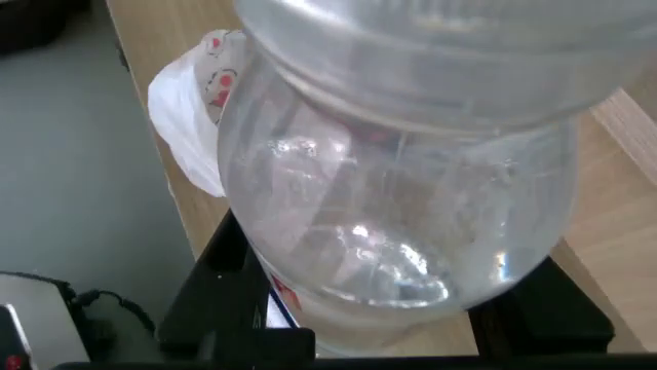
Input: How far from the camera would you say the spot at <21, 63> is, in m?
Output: 1.213 metres
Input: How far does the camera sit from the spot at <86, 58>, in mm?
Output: 1290 millimetres
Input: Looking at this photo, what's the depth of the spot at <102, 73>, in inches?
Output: 50.1 inches
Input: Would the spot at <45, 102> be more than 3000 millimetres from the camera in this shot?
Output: no
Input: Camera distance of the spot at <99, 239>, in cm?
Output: 102.6 centimetres
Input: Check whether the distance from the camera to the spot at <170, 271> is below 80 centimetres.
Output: no
